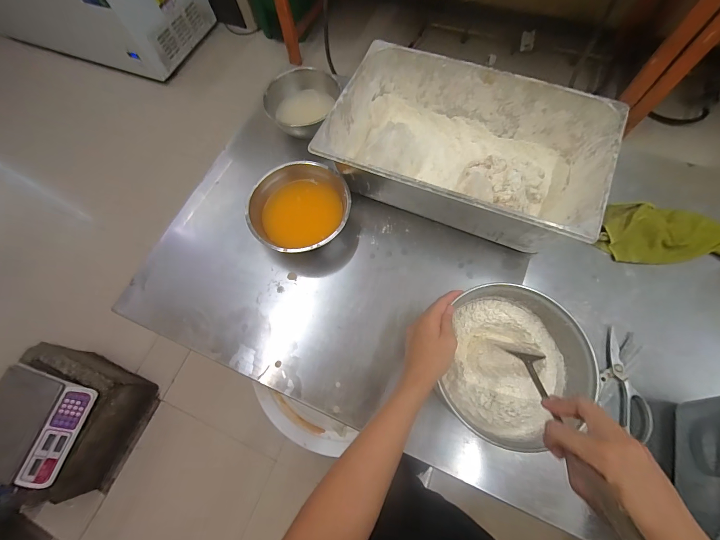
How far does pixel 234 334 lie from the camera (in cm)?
61.2

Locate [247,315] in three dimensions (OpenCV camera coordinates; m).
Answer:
(-0.228, 0.092, 0.628)

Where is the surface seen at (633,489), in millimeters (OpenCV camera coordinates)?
(238, 191, 270)

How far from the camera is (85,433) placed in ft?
3.835

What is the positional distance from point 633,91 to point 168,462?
2855mm

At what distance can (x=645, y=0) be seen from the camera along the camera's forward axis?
1703mm

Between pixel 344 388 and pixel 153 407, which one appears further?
pixel 153 407

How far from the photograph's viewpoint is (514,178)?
641mm

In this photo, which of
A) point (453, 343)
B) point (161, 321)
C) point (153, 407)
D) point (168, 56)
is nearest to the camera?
point (453, 343)

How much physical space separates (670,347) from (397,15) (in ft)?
8.365

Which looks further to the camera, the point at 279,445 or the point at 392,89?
the point at 279,445

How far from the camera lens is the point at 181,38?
198.0 centimetres

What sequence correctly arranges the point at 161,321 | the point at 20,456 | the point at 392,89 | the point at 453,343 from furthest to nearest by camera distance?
the point at 20,456 → the point at 392,89 → the point at 161,321 → the point at 453,343

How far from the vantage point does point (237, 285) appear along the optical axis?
0.646 metres

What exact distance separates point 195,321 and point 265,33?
2.363 metres

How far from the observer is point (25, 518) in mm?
1191

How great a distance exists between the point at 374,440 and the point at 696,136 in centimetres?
257.3

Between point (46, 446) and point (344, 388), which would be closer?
point (344, 388)

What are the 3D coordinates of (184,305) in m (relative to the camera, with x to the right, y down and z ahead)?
(-0.353, 0.072, 0.624)

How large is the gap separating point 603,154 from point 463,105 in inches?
11.82

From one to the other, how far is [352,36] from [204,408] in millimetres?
2444

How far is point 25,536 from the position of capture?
119.1 centimetres

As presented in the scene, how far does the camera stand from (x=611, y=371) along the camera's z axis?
552 millimetres
